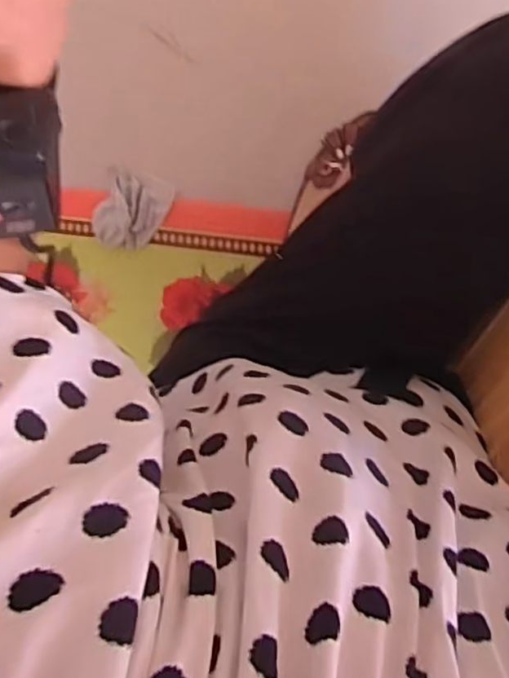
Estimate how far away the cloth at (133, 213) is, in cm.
81.9
